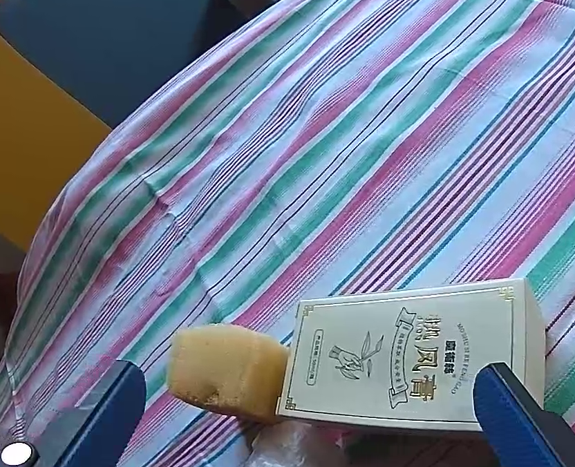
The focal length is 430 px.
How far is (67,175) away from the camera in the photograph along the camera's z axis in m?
0.87

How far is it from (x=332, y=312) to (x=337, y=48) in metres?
0.27

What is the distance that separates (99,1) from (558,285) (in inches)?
36.73

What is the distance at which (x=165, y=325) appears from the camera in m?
0.32

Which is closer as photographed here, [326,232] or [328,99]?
[326,232]

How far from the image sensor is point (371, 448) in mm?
176

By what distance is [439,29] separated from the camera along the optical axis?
0.29 m

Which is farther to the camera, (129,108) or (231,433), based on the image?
(129,108)

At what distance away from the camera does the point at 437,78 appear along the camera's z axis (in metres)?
0.26

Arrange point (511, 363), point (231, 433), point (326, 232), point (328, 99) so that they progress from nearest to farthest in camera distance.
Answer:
point (511, 363), point (231, 433), point (326, 232), point (328, 99)

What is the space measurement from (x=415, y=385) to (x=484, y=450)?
0.06m

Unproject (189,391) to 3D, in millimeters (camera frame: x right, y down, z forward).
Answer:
(-46, 72, 183)

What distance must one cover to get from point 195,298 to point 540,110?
266 millimetres

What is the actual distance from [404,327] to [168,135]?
0.35m

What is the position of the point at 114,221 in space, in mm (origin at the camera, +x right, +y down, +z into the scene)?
(-178, -13, 411)

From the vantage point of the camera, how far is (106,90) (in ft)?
2.68

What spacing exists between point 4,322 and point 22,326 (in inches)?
23.29

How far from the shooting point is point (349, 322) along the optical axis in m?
0.16

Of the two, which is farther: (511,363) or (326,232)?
(326,232)

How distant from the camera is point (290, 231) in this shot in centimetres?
28.3

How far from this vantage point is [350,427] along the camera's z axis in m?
0.14

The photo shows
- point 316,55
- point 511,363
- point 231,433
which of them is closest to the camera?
point 511,363

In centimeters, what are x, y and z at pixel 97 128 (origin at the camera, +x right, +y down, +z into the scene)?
(-41.8, -23.0, 84.7)
